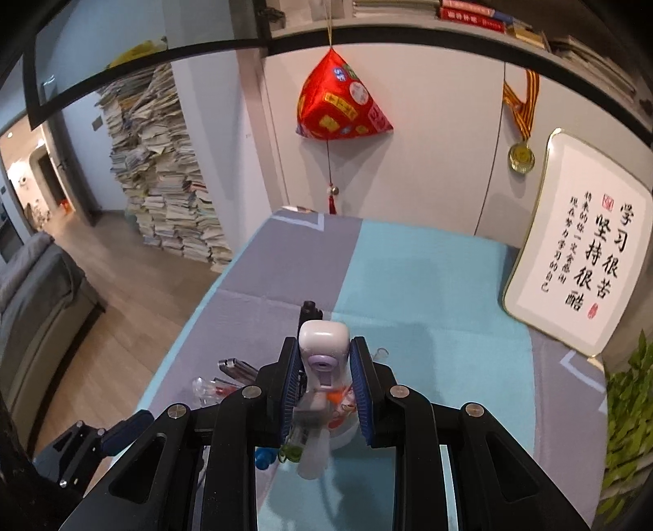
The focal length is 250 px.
nearest pick (the spot at [248, 228], the spot at [182, 372])	spot at [182, 372]
the spot at [260, 190] camera distance (cm)	62.6
distance camera to the spot at [128, 306] (cm)	103.5
depth reading for the spot at [303, 108] (cm)	34.4
the spot at [368, 246] depth from viewpoint (cm)	36.1
Euclidean distance the spot at [128, 306] to the spot at [129, 226] (cm)	104.3
